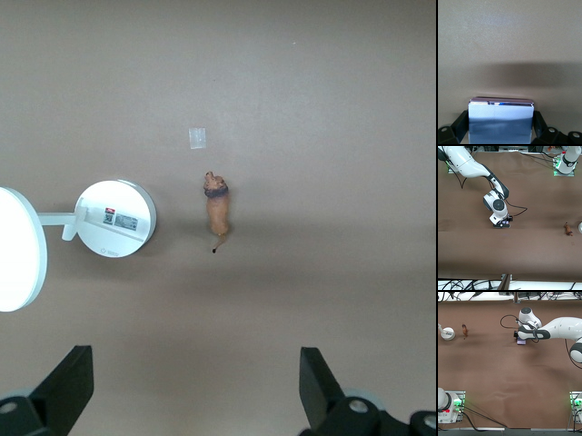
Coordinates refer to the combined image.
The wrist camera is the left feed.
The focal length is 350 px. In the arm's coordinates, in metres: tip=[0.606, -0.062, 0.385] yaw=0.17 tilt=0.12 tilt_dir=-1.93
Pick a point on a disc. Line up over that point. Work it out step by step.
Disc: pixel (5, 247)
Going straight down, the gripper lands at: (229, 212)
Gap right in the picture ~ -0.202 m
Gap up in the picture ~ 0.009 m, ignoring height (the point only appears below the landing spot because of the viewpoint)
Picture right, in the arm's axes = (cos(yaw), sin(yaw)) = (cos(0.17), sin(0.17)) = (0.986, 0.169)
Picture up, in the arm's axes = (-sin(yaw), cos(yaw)) = (-0.169, 0.986)
Move = gap right * picture right + gap up * picture up = -0.202 * (0.986, 0.169) + 0.009 * (-0.169, 0.986) = (-0.201, -0.025) m
Target = tip + move = (0.606, -0.062) + (-0.201, -0.025) = (0.405, -0.087) m
Length of the move = sqrt((-0.201)**2 + (-0.025)**2) = 0.203 m
Already lined up (within 0.02 m)? 0.203 >= 0.02, so no
